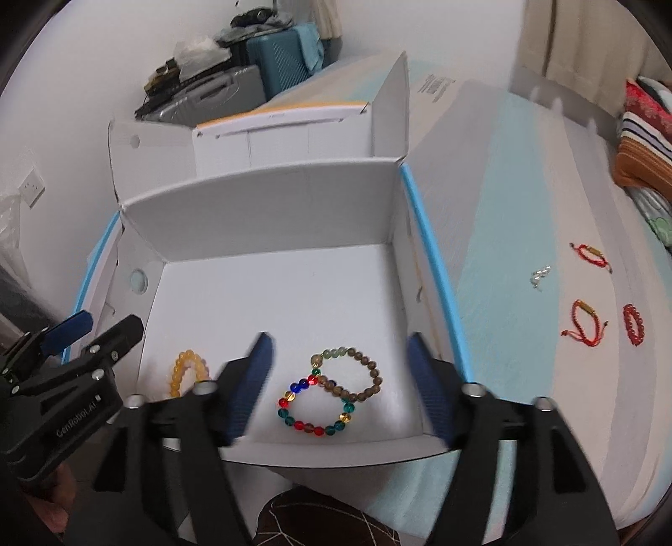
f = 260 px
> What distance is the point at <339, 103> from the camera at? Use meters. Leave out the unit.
0.387
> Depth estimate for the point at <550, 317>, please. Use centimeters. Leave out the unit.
23.7
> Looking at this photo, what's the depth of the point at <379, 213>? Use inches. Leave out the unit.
10.5
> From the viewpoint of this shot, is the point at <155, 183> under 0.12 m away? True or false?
false
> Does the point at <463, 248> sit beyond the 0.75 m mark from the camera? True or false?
false
